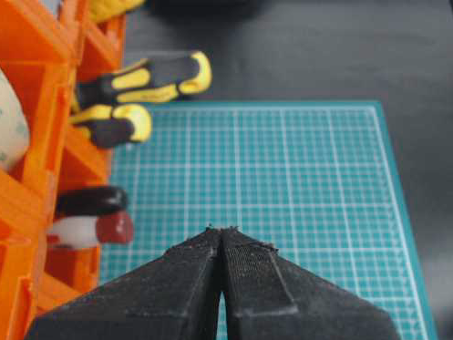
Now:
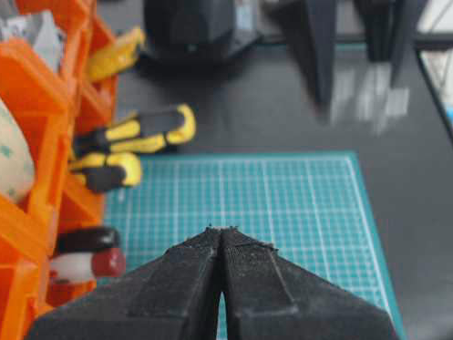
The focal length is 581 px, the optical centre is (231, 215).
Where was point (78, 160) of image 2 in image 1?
[82, 112]
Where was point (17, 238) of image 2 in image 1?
[9, 211]
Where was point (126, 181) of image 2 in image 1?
[134, 137]
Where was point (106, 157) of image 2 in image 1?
[112, 109]
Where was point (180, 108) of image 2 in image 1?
[195, 56]
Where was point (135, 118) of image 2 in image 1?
[145, 65]
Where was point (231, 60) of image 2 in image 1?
out of view
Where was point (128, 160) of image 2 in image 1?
[137, 114]
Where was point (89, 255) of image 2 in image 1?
[93, 219]
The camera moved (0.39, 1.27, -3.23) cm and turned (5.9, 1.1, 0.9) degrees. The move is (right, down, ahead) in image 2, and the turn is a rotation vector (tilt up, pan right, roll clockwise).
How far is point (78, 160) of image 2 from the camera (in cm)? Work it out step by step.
In image 1: (82, 112)
Lens distortion: small
With the camera's turn undone = (82, 112) rotated by (-5.9, -1.1, -0.9) degrees = (71, 175)
Disparity in y = 175 - 160 = 15 px
Pixels from centre = 175 - 215 = -40 px
Depth = (focal length * move down - pixels from centre * move ahead) / disparity = (581 * 1.27 - (-40) * (-3.23)) / 15 = (737.87 - 129.2) / 15 = 608.67 / 15 = 40.6 cm
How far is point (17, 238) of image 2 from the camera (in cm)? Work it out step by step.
In image 1: (9, 211)
Lens distortion: small
With the camera's turn undone = (9, 211) rotated by (-5.9, -1.1, -0.9) degrees = (-5, 275)
Disparity in y = 275 - 238 = 37 px
Pixels from centre = 275 - 215 = 60 px
Depth = (focal length * move down - pixels from centre * move ahead) / disparity = (581 * 1.27 - 60 * (-3.23)) / 37 = (737.87 - (-193.8)) / 37 = 931.67 / 37 = 25.2 cm
